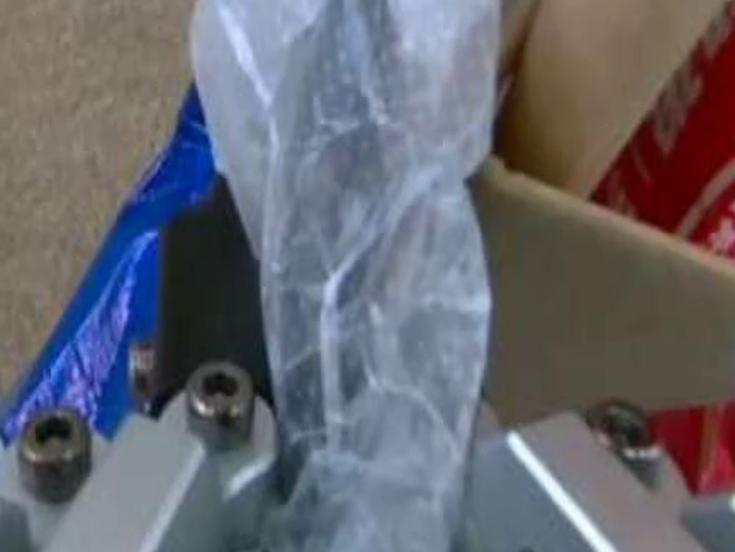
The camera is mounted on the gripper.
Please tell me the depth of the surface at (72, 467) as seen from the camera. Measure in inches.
It's roughly 3.5 in from the lens.
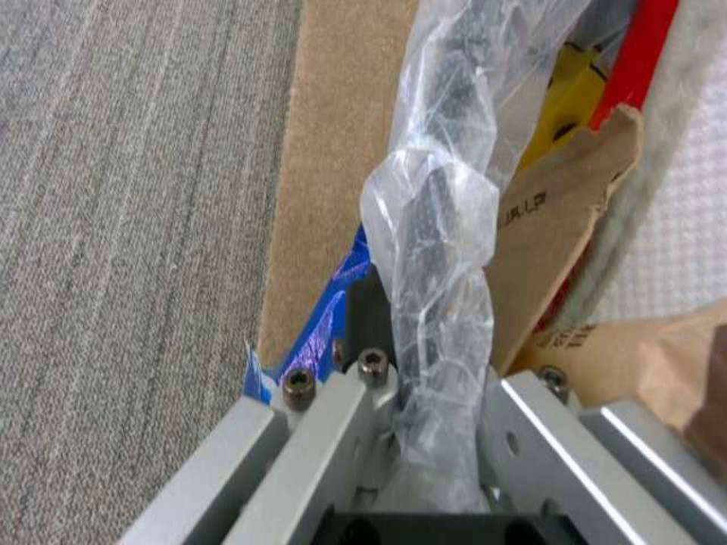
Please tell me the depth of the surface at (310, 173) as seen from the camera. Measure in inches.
It's roughly 18.3 in from the lens.
